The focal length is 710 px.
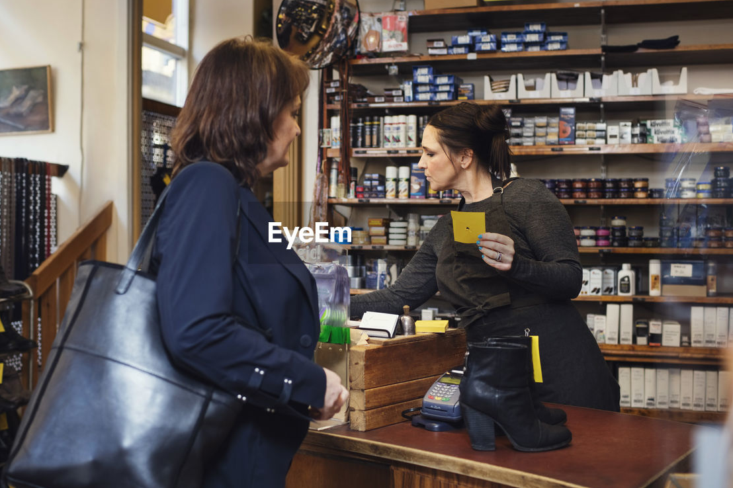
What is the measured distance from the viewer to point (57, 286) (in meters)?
4.83

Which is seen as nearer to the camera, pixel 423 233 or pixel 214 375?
pixel 214 375

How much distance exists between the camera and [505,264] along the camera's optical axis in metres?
2.03

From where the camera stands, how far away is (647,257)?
4329 millimetres

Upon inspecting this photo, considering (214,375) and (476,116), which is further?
(476,116)

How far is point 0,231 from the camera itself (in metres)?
4.39

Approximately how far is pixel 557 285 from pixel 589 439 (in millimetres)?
568

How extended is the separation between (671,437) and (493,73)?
3.45 m

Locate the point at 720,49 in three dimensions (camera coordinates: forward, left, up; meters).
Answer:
(4.06, -2.03, 1.12)

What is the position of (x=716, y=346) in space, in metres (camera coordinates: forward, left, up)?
(1.02, -0.50, -0.15)

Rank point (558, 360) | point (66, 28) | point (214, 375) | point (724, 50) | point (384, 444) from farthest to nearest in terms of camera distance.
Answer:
point (66, 28), point (724, 50), point (558, 360), point (384, 444), point (214, 375)

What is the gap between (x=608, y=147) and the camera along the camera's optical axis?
417 cm

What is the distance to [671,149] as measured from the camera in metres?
2.45

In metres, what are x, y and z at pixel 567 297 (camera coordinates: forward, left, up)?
(2.20, -0.62, -0.17)

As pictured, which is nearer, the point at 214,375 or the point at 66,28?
the point at 214,375

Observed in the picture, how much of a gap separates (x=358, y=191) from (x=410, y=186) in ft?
1.12

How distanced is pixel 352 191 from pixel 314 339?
334 centimetres

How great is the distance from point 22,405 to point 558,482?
9.91 ft

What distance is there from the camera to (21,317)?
4.63 m

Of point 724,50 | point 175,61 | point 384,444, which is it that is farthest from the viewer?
point 175,61

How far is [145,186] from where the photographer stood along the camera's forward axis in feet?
18.0

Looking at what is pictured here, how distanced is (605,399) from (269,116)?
1.49 meters

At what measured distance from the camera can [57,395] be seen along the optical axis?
3.81 feet
